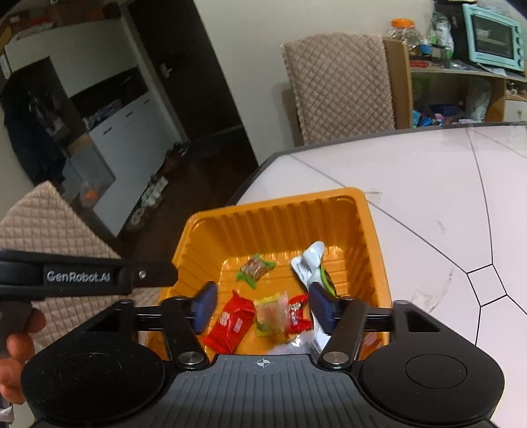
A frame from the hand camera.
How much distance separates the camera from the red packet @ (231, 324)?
Its depth is about 23.3 centimeters.
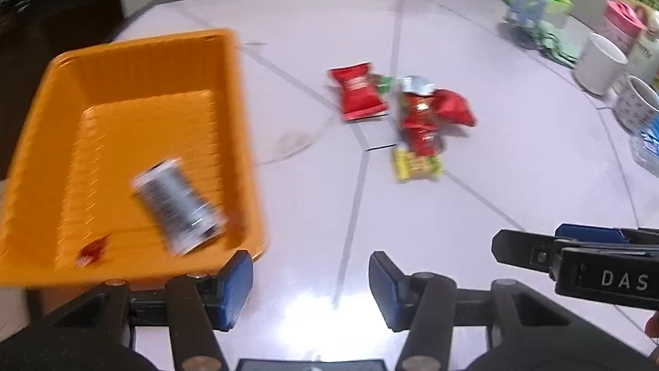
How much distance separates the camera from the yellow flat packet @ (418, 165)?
Its depth is about 36.2 centimeters.
